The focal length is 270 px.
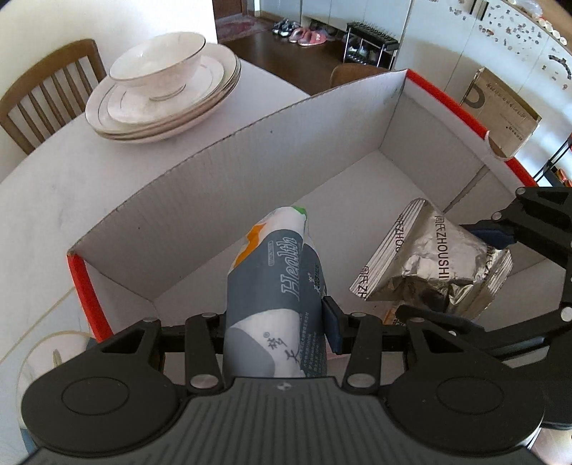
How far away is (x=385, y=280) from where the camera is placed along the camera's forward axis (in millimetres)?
151

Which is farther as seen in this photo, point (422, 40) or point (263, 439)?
point (422, 40)

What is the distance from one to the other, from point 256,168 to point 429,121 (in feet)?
0.516

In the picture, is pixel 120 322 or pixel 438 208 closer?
pixel 120 322

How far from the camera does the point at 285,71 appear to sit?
1592mm

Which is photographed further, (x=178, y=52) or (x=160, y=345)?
(x=178, y=52)

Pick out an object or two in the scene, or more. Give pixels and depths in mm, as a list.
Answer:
- soft tissue pack [275,282]: 100 mm
- large open cardboard box [250,142]: 144 mm

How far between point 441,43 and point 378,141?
1.599m

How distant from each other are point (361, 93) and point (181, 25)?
3.417ft

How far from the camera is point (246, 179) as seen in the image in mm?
167

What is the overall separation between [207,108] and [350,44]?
6.357ft

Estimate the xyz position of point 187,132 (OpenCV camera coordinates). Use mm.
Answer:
(-112, -123, 279)

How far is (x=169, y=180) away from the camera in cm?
12.5

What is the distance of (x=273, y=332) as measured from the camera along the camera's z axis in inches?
3.31

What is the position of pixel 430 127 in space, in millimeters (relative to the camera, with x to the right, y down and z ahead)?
(129, -97, 195)

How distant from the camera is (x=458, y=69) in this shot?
110.7 centimetres

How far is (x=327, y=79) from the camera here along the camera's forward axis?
5.107ft

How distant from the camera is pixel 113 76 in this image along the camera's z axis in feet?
0.672
